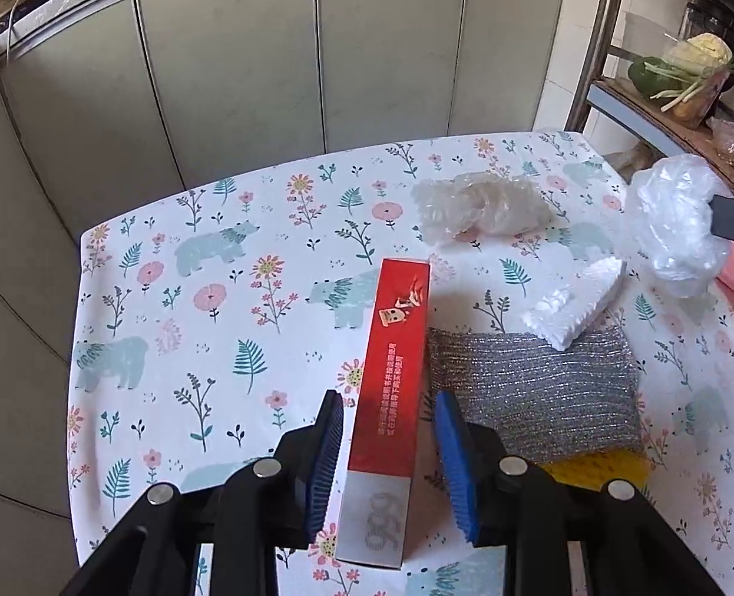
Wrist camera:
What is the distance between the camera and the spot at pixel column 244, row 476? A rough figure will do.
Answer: 3 inches.
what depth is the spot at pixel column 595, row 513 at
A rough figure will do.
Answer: 2 inches from the camera.
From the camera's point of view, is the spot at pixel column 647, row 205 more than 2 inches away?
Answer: yes
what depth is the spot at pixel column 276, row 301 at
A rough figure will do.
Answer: 8 inches, roughly.
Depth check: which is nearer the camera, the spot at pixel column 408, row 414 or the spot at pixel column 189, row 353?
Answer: The spot at pixel column 408, row 414 is closest.
